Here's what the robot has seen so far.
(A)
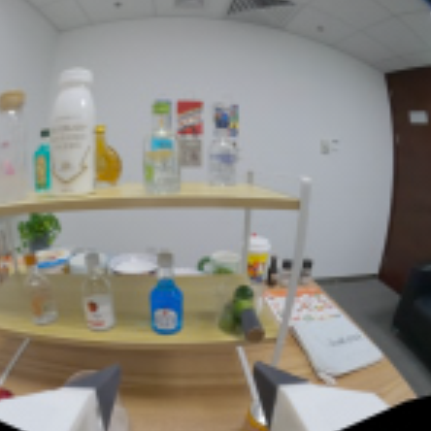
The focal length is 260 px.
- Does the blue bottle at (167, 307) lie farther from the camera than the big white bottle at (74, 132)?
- yes
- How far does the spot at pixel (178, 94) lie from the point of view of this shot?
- around 1.91 meters
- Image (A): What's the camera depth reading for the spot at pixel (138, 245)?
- around 2.08 meters
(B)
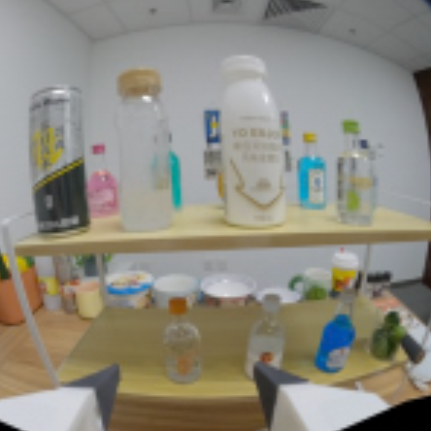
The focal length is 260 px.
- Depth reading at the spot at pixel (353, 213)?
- around 0.20 meters
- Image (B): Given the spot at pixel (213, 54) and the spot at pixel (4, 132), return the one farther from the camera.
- the spot at pixel (213, 54)
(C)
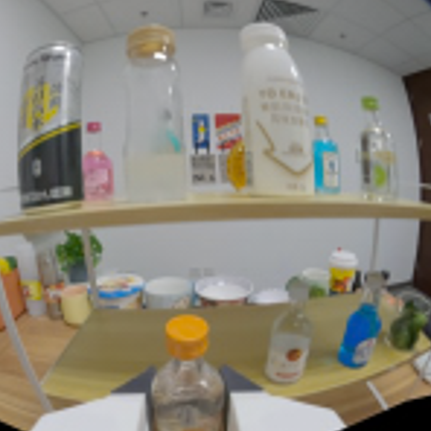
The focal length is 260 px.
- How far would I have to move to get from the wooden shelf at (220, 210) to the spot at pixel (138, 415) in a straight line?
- around 0.11 meters
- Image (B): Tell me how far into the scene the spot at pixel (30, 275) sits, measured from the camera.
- around 0.60 meters
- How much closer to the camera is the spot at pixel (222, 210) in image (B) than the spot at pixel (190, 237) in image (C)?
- 1.70 meters
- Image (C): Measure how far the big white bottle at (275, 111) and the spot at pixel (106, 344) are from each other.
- around 0.30 meters
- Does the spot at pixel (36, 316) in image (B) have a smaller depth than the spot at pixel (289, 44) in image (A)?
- yes
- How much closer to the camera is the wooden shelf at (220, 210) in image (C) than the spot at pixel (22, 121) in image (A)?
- 0.08 meters
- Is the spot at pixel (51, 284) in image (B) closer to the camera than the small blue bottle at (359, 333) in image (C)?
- no
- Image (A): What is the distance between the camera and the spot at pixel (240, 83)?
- around 1.96 meters
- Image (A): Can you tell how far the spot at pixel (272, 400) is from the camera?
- around 0.09 meters
